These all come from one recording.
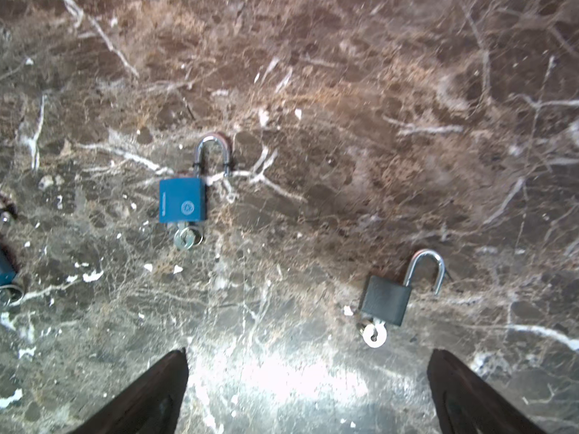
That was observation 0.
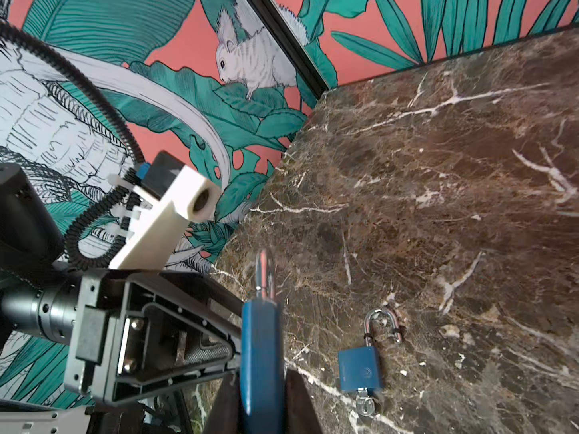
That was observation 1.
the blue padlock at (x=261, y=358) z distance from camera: 7.4 centimetres
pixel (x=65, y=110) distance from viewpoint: 47.5 centimetres
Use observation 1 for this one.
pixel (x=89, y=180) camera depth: 51.6 centimetres
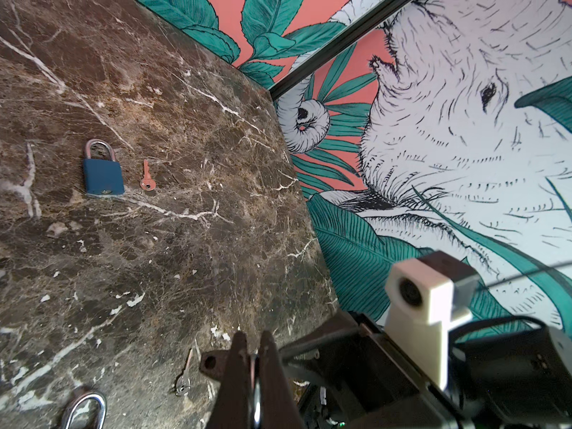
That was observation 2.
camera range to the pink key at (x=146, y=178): 30.0 centimetres
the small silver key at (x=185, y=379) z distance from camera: 27.4 centimetres
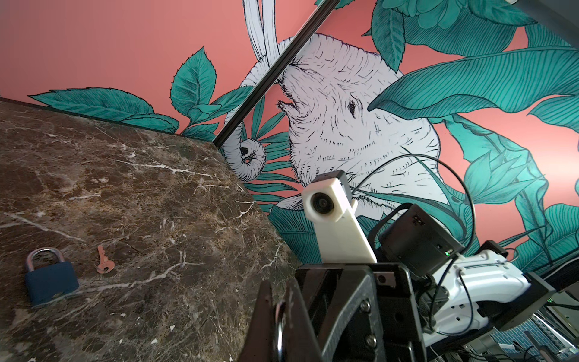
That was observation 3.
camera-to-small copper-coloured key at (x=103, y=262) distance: 29.6 centimetres
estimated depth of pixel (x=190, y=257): 41.1 centimetres
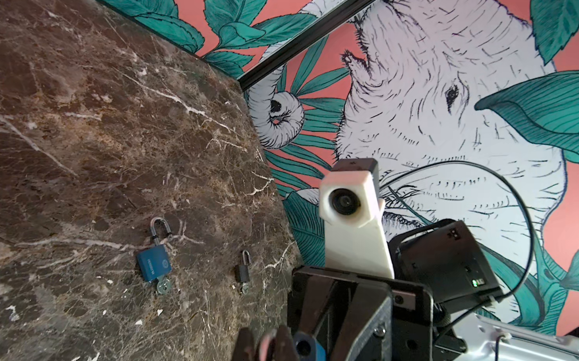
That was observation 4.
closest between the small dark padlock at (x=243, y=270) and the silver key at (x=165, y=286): The silver key
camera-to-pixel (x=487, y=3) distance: 64.1 centimetres
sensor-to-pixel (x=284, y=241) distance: 67.5 centimetres
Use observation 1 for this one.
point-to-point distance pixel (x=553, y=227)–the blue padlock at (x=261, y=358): 31.8 centimetres
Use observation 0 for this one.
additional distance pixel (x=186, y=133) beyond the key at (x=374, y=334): 5.7 centimetres
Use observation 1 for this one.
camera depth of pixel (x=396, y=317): 31.0 centimetres
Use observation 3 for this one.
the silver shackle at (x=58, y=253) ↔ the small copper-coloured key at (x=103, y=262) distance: 5.0 centimetres
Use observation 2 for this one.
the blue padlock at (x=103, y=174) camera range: 24.5 centimetres
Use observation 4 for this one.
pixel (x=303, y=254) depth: 80.6 centimetres
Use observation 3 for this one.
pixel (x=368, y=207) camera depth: 71.0 centimetres
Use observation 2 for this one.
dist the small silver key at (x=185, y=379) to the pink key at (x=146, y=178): 23.7 centimetres
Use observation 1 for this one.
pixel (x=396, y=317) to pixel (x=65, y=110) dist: 63.8 centimetres
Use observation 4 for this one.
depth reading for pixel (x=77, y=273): 24.4 centimetres
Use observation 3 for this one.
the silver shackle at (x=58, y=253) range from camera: 26.2 centimetres
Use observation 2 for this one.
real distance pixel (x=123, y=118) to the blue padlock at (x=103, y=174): 9.9 centimetres
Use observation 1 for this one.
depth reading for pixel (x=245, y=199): 73.0 centimetres
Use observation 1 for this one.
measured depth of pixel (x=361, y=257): 38.6 centimetres
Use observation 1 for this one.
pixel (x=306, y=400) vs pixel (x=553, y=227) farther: Pixel (x=553, y=227)
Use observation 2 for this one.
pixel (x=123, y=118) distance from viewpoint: 30.0 centimetres
